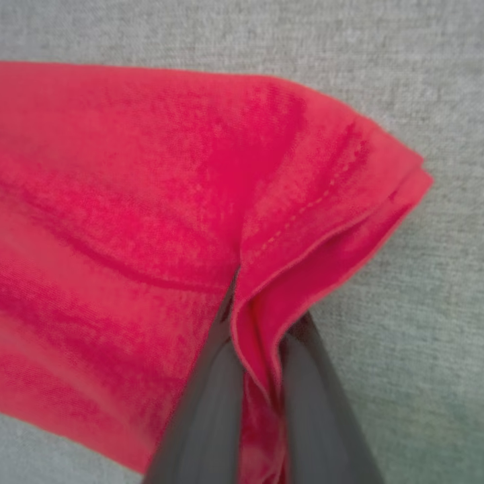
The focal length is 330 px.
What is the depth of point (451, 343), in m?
0.08
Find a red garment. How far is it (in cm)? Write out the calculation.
Pixel: (56, 202)
Opposite edges: (102, 454), (130, 67)
Size in the image = √((130 − 102)² + (454 − 67)²) = 388 px
True size ≈ 13.7 cm
Distance = focal length × true size ÷ size in the image = 330 × 13.7 ÷ 388 = 11.7 cm
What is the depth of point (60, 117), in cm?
10.9
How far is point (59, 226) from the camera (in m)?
0.12
